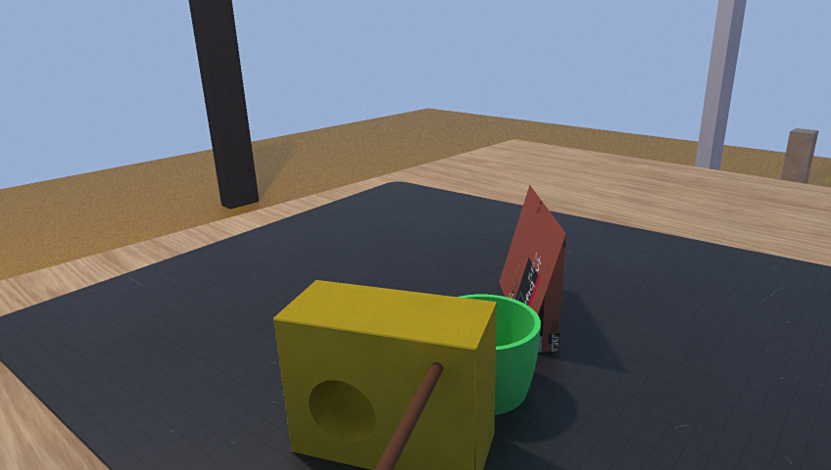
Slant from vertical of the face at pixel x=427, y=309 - 90°
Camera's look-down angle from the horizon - 21°
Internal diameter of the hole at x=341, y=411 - 3.0 cm
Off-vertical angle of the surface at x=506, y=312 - 2°
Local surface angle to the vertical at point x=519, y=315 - 2°
